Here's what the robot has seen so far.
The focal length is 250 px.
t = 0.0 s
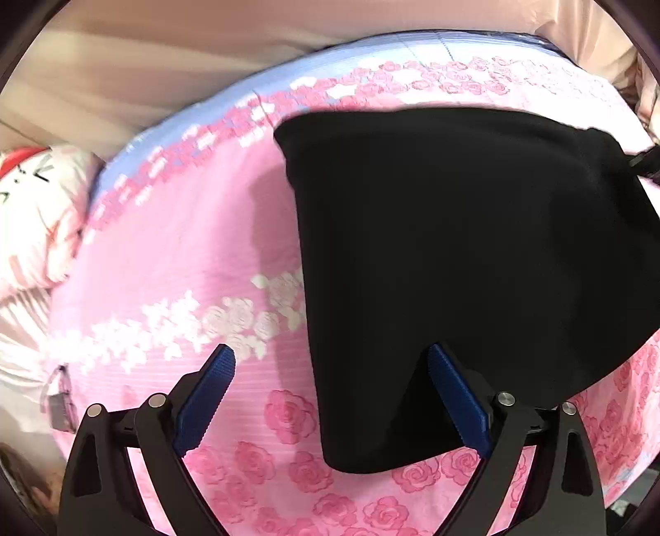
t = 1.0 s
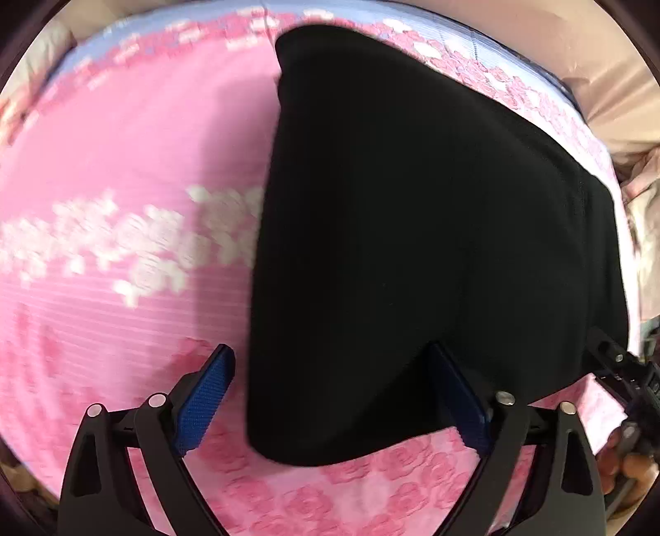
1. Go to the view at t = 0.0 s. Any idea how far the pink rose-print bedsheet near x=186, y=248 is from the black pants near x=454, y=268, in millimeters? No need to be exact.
approx 240 millimeters
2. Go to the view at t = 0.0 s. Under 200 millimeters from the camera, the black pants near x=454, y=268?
Yep.
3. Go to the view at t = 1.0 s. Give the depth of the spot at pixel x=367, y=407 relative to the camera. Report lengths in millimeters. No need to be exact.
Approximately 101 millimeters.
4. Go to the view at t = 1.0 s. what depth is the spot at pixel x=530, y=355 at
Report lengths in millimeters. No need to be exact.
Around 116 millimeters.
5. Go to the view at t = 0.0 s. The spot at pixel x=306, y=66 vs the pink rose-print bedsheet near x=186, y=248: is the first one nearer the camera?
Nope.
